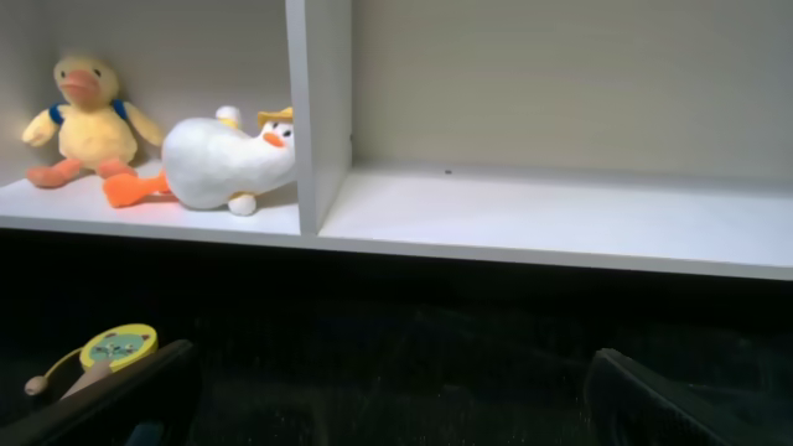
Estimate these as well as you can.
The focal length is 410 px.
How far are the tips of the gripper jaws from the drum rattle at (107, 351)? Give it in inches. Answer in JSON.
Answer: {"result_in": 11.8}
Robot, how far forward along the tool axis is the plush duck at (86, 118) from your fingertips? Give it in inches. Answer in JSON.
Answer: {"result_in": 12.0}
How far must the arm move sideways so the gripper is aligned with the plush duck at (86, 118)? Give it in inches. Answer in JSON. Positive means left.
Answer: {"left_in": 11.7}
